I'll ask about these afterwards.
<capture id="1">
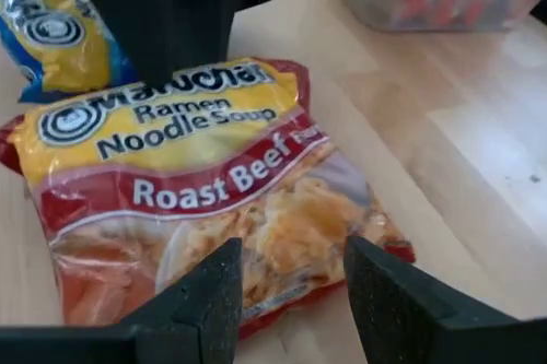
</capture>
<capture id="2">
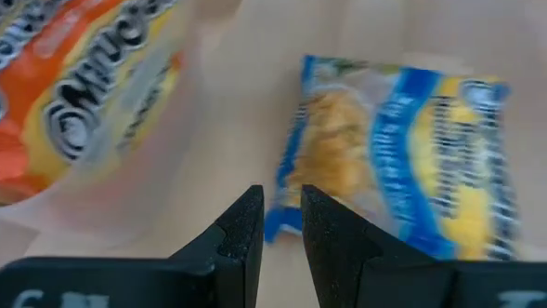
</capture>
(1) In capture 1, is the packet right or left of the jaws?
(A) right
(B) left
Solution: B
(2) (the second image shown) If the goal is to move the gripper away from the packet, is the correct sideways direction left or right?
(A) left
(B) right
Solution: A
